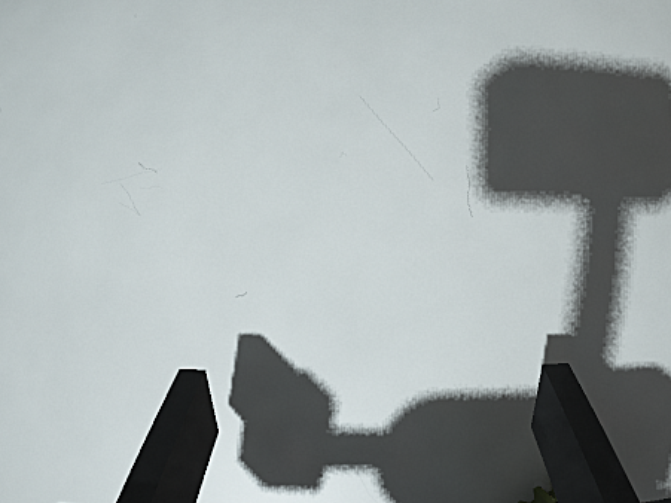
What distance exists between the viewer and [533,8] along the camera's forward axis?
189 millimetres

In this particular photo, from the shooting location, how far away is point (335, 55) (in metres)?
0.20

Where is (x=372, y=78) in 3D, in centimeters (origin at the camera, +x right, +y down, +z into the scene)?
(1.3, -6.2, 19.1)

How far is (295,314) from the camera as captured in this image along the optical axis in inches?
6.98

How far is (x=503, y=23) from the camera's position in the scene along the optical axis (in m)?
0.19

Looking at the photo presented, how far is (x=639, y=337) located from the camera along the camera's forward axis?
16.1cm

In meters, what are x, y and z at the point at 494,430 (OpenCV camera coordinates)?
(0.050, 0.056, 0.162)

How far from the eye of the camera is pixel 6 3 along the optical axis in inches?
8.99

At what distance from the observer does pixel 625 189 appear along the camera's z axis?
6.73 inches

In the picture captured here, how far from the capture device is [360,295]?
17.6cm

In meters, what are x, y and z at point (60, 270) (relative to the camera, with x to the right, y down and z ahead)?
(-0.105, 0.006, 0.193)

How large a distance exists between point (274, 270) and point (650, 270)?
128 millimetres

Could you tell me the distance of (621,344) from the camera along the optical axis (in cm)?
16.1

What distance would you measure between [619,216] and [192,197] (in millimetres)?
149
